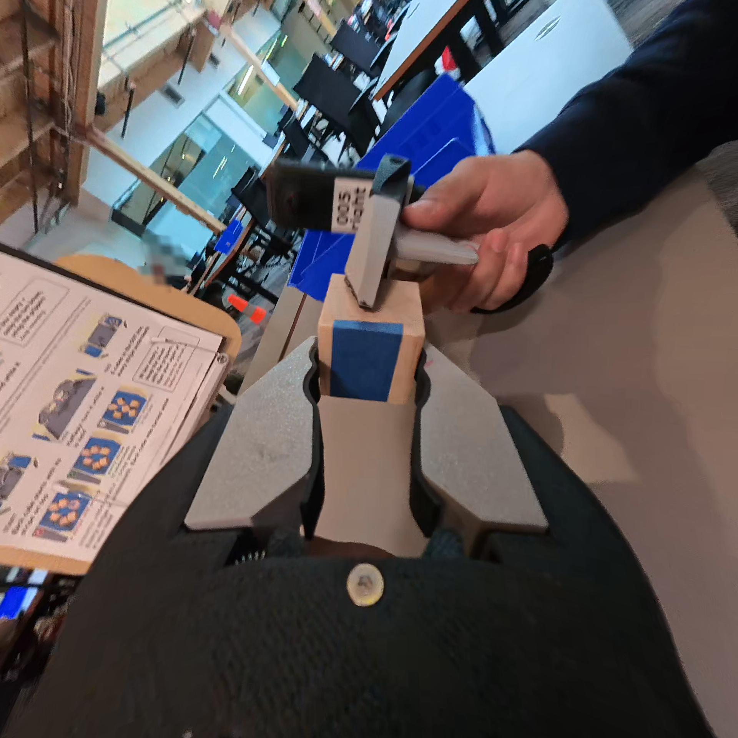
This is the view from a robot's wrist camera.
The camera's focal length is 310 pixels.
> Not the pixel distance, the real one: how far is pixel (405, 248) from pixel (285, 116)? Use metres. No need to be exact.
The distance from pixel (405, 248) to pixel (285, 116) is 4.21 metres.
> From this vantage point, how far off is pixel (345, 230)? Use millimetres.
The distance between the lens and pixel (345, 230) is 247 millimetres.
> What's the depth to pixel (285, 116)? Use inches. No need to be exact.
The distance between the lens and pixel (285, 116) is 130 inches.
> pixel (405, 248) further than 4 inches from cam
yes
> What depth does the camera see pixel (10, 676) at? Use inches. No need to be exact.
Pixel (10, 676) sits 50 inches from the camera.
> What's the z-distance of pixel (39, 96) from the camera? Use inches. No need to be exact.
The z-distance from the camera to pixel (39, 96) is 164 inches.
